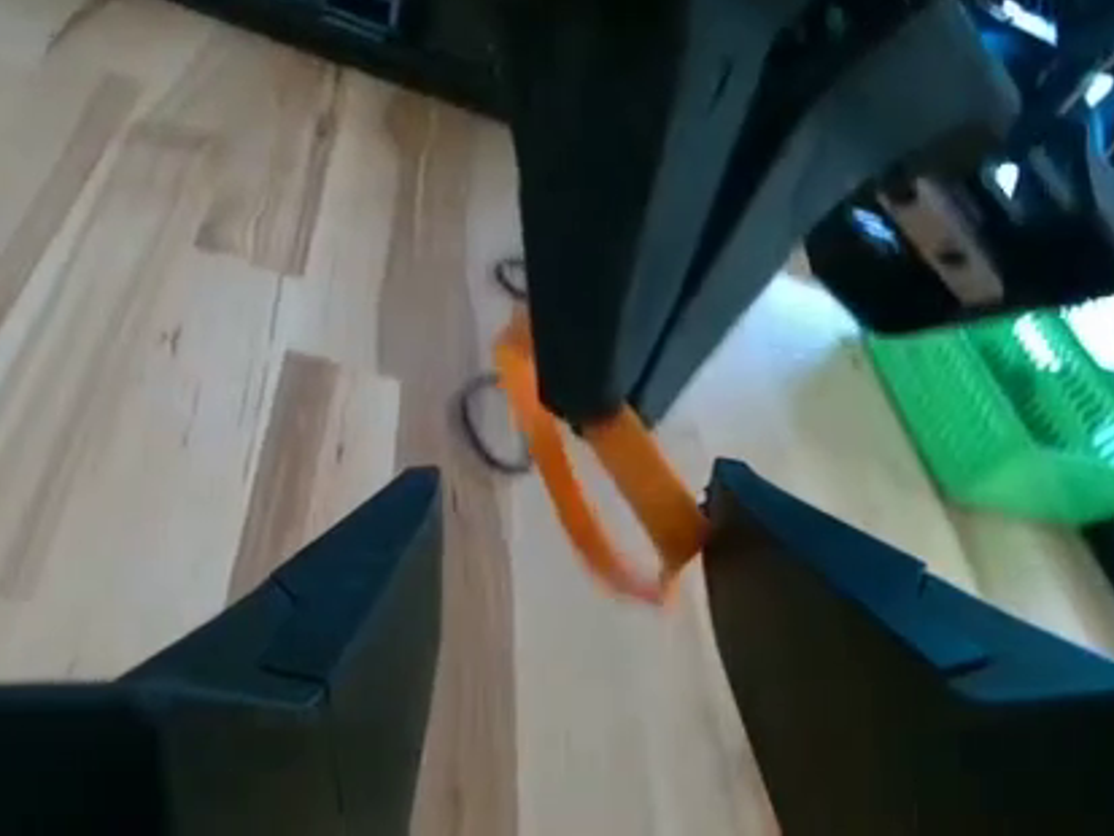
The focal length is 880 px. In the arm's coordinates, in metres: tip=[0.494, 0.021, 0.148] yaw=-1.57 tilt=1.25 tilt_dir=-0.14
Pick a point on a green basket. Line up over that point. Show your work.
Green basket: at (1020, 443)
Spot straight below the gripper: (587, 500)
Offset right in the picture ≈ 0.271 m
Offset up in the picture ≈ 0.190 m
Picture right, in the arm's axes = (cos(yaw), sin(yaw)) = (cos(-1.57), sin(-1.57)) = (0.001, -1.000)
Picture up, in the arm's axes = (-sin(yaw), cos(yaw)) = (1.000, 0.001)
Move = offset right · picture right + offset up · picture up = 0.271 · (0.001, -1.000) + 0.190 · (1.000, 0.001) = (0.190, -0.271) m
Goal = tip + move = (0.494, 0.021) + (0.190, -0.271) = (0.684, -0.250) m
Length of the move = √(0.190² + (-0.271)²) = 0.331 m
Lined up before moving (within 0.02 m)? 0.331 ≥ 0.02, so no
